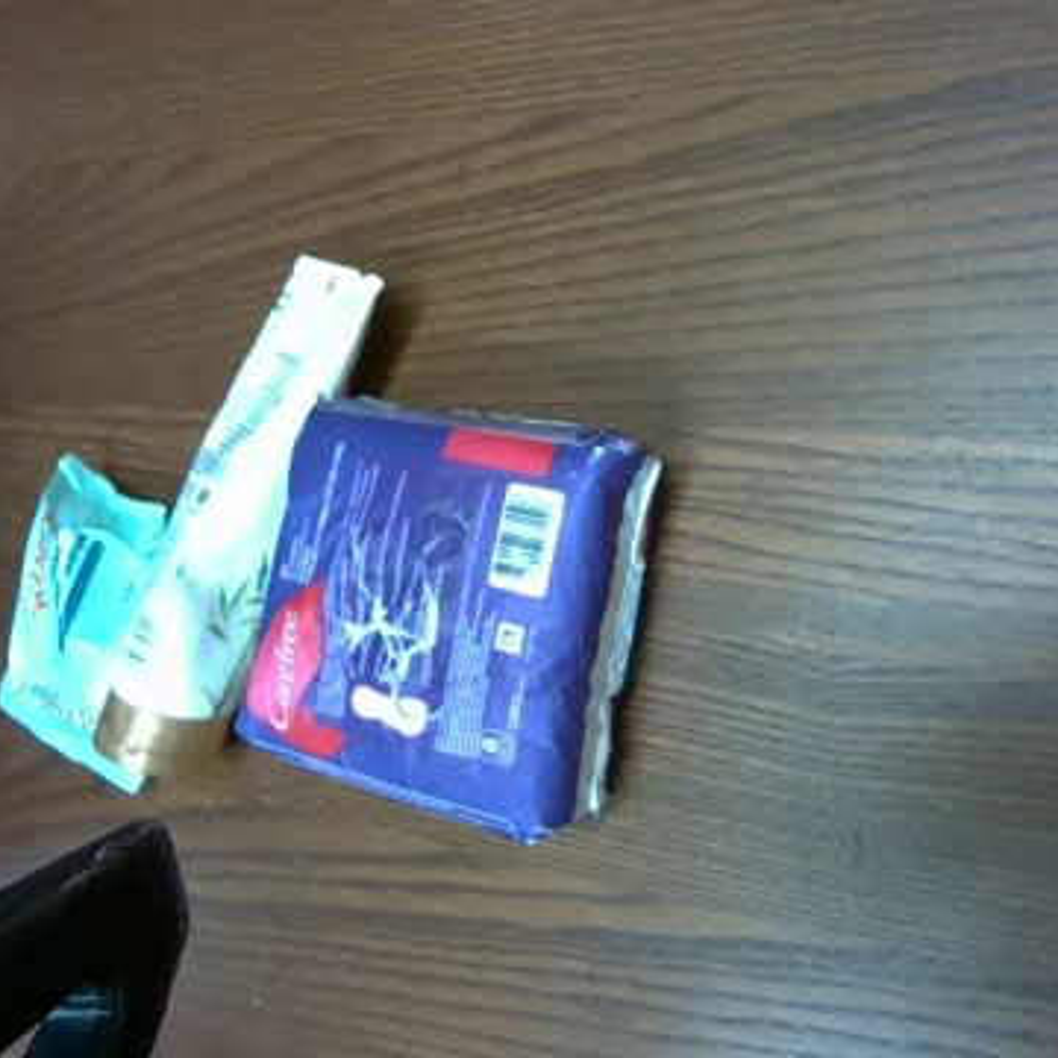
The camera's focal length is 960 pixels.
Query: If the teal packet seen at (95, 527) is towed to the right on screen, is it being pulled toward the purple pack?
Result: yes
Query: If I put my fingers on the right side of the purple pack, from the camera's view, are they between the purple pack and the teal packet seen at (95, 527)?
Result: no
